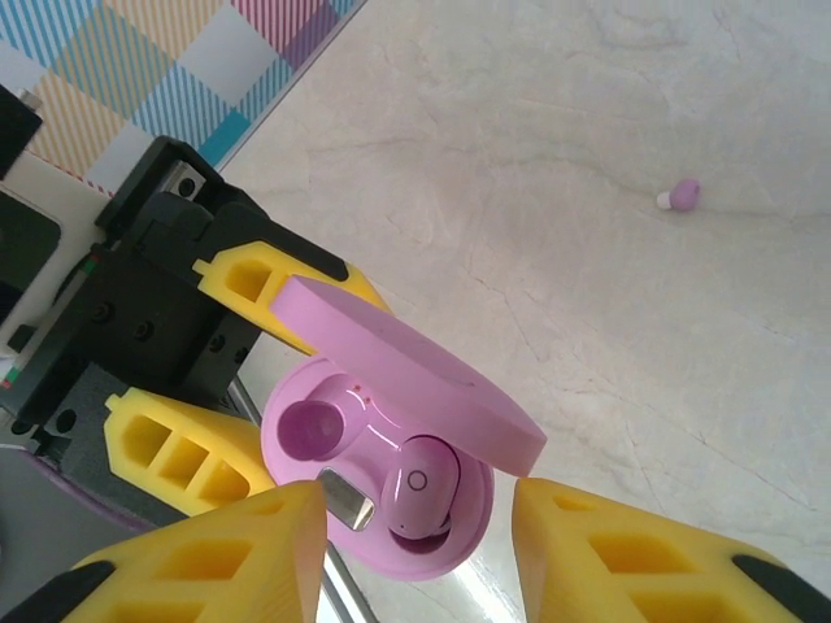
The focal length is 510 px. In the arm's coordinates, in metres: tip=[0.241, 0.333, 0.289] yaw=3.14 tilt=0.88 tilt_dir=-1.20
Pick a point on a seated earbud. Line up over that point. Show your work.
Seated earbud: pixel (421, 486)
Where the gripper would land: (445, 503)
Error right in the picture: about -0.004 m
Error up in the picture: about 0.003 m
Picture right, in the arm's axes = (cos(yaw), sin(yaw)) = (cos(3.14), sin(3.14)) = (-1.000, 0.002)
Picture up, in the arm's axes = (-sin(yaw), cos(yaw)) = (-0.002, -1.000)
Move = error right * picture right + error up * picture up = -0.004 * (-1.000, 0.002) + 0.003 * (-0.002, -1.000) = (0.004, -0.003) m
New position = tip + move = (0.241, 0.333) + (0.004, -0.003) = (0.245, 0.330) m
Length of the move = sqrt(0.004^2 + (-0.003)^2) = 0.005 m
Lined up already (within 0.02 m)? 0.005 < 0.02, so yes
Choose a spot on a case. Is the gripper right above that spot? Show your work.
Case: pixel (390, 375)
Where the gripper would land: (445, 503)
Error right in the picture: about 0.004 m
Error up in the picture: about 0.020 m
Picture right, in the arm's axes = (cos(yaw), sin(yaw)) = (cos(3.14), sin(3.14)) = (-1.000, 0.002)
Picture up, in the arm's axes = (-sin(yaw), cos(yaw)) = (-0.002, -1.000)
Move = error right * picture right + error up * picture up = 0.004 * (-1.000, 0.002) + 0.020 * (-0.002, -1.000) = (-0.004, -0.020) m
New position = tip + move = (0.241, 0.333) + (-0.004, -0.020) = (0.237, 0.313) m
Length of the move = sqrt((-0.004)^2 + (-0.020)^2) = 0.02040 m
Lined up (within 0.02 m)? 0.02040 >= 0.02, so no
